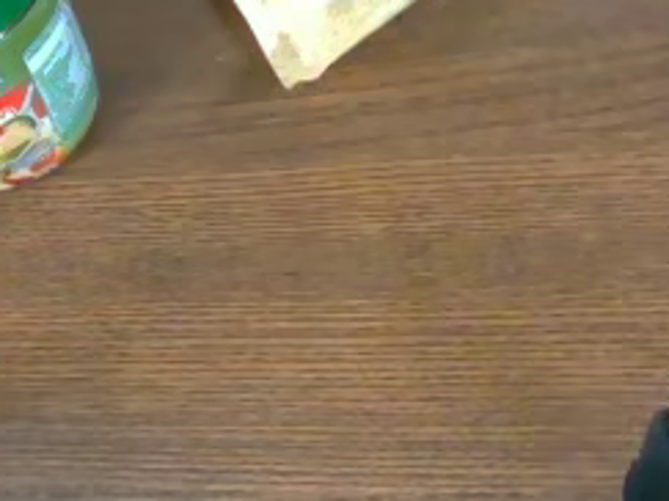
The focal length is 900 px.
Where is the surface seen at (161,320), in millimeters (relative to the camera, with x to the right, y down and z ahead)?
(-48, 19, 246)

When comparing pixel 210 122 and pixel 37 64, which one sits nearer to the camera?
pixel 37 64

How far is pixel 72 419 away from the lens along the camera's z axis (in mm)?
232

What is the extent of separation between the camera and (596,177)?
0.860ft

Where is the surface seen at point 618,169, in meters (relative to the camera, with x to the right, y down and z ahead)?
(0.077, -0.023, 0.264)

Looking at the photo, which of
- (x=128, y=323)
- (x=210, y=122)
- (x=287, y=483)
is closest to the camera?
(x=287, y=483)

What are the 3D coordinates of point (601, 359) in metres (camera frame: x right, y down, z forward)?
(0.063, 0.026, 0.235)

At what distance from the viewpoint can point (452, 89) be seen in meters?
0.282

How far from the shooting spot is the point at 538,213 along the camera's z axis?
257mm

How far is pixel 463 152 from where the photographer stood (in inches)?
10.61

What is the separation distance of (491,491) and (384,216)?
0.079 metres

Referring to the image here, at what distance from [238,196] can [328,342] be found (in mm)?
54

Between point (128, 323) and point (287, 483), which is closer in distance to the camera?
point (287, 483)

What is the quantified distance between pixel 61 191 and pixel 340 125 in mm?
89

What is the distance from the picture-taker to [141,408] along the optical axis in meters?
0.233

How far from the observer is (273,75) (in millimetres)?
290

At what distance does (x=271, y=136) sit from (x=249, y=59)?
1.35 inches

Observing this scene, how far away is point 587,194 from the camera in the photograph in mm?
260

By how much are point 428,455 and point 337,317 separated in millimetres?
42

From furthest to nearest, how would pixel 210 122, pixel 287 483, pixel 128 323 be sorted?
pixel 210 122
pixel 128 323
pixel 287 483

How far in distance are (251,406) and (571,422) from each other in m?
0.076

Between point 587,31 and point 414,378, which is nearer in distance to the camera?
point 414,378

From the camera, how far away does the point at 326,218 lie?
260mm
